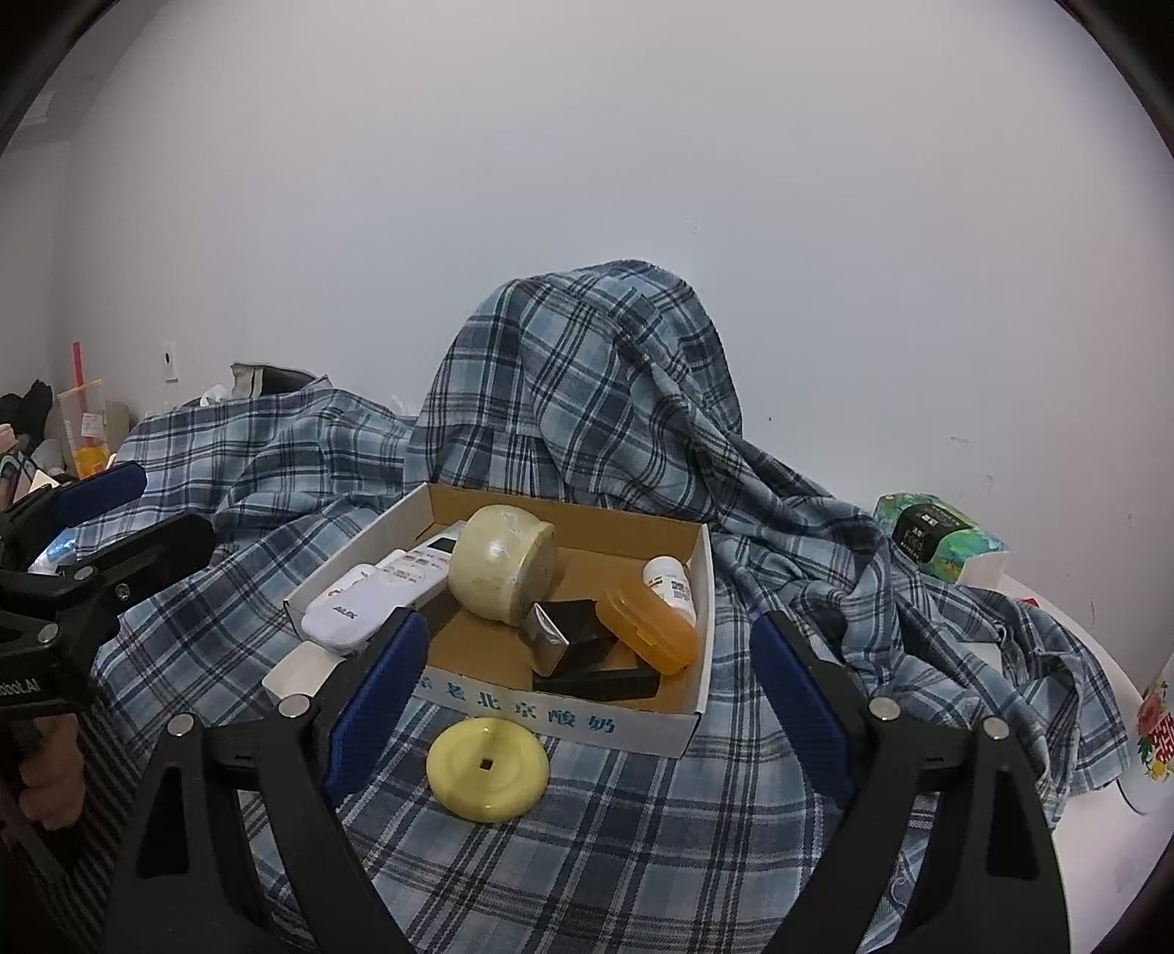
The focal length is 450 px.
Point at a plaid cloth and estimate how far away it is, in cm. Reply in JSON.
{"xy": [660, 820], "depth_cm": 16.3}
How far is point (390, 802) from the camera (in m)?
0.159
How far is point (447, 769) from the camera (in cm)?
17.4
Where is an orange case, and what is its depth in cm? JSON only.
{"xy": [651, 622], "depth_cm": 22.8}
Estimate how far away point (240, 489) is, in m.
0.348
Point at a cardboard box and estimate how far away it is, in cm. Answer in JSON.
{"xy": [558, 715], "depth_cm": 19.5}
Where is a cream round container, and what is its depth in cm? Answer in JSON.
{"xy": [503, 564], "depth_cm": 25.2}
